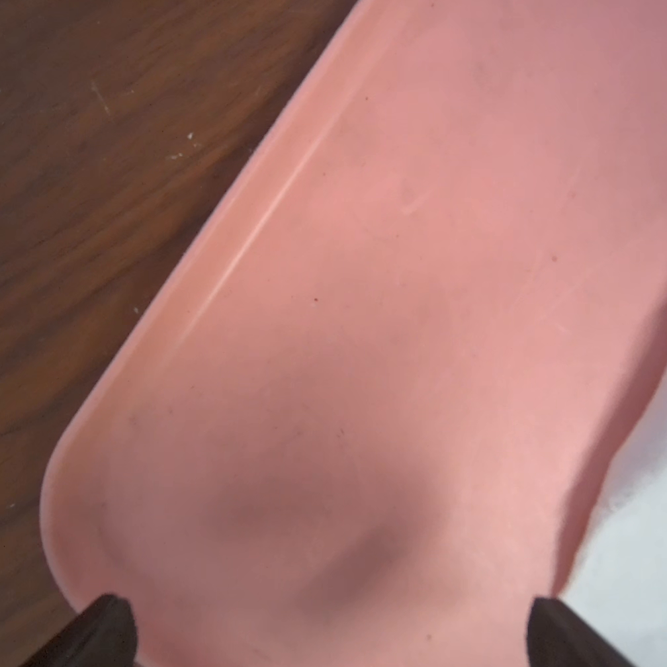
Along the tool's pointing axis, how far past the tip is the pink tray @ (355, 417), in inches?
Around 1.6 in forward.
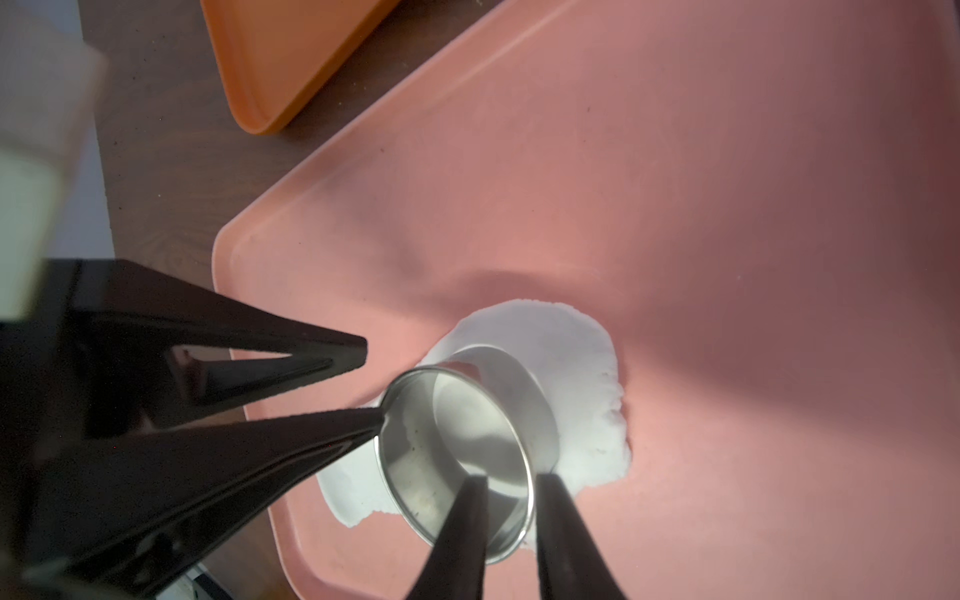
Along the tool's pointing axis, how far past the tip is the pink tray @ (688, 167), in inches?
Around 2.6 in forward.
